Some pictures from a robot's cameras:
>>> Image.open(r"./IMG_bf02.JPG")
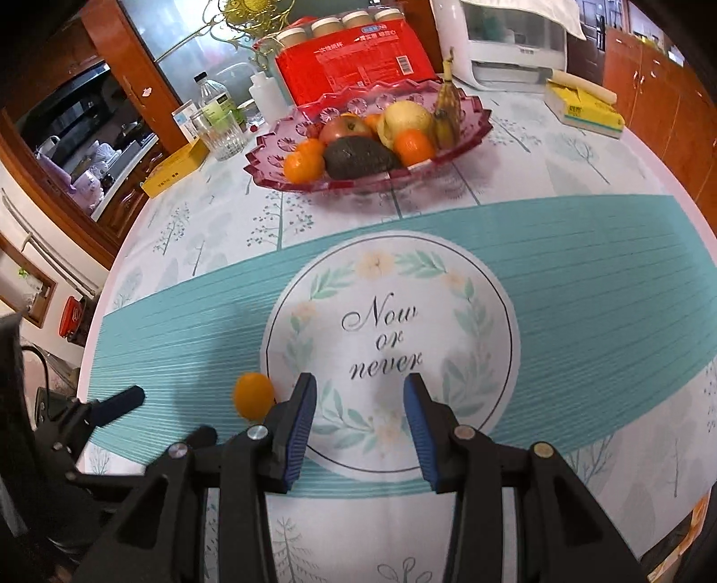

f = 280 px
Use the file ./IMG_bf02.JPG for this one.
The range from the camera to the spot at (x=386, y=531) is 5.4 in.
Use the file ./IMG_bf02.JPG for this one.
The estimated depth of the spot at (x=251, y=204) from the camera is 13.1 in.
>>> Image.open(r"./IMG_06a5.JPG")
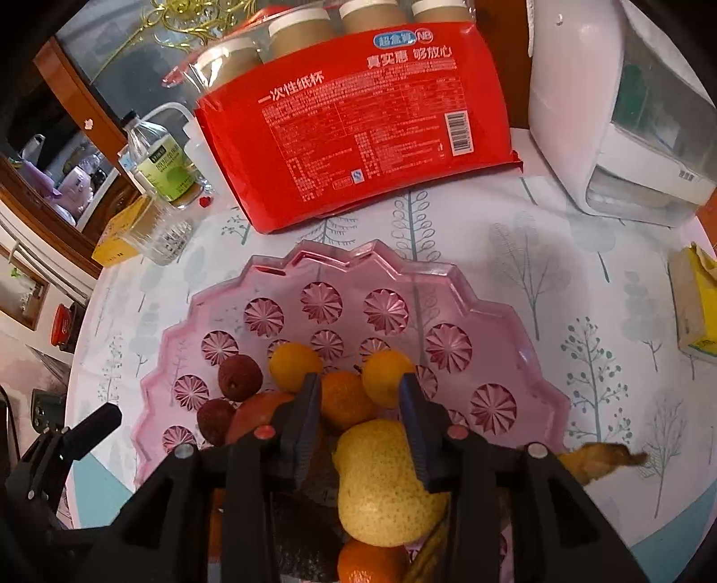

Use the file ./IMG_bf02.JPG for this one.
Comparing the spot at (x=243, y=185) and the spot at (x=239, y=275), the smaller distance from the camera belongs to the spot at (x=239, y=275).
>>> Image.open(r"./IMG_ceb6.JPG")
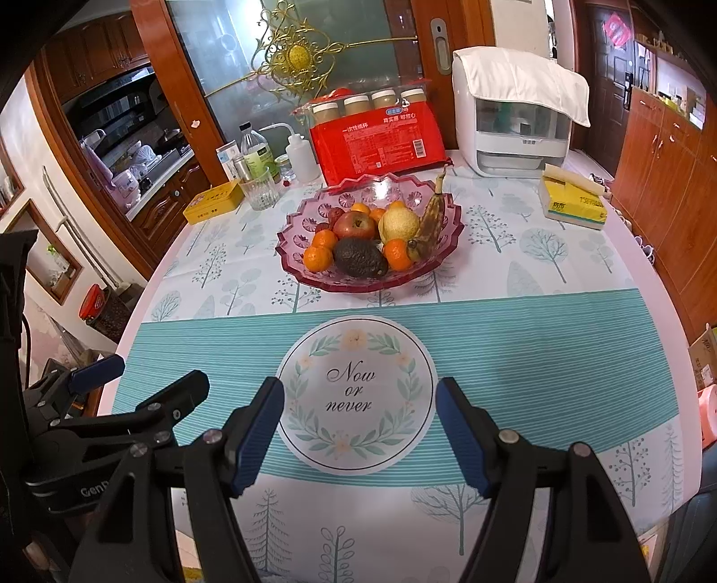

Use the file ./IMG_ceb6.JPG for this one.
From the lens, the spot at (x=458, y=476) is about 9.2 in away.
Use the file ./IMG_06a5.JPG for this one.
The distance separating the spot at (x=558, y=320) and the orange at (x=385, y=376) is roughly 5.9 in.
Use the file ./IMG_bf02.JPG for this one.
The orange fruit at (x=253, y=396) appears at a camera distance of 7.0 in.
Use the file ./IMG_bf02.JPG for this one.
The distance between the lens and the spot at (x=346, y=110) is 12.8 in.
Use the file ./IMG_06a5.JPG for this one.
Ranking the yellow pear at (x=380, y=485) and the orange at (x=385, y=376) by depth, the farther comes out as the orange.
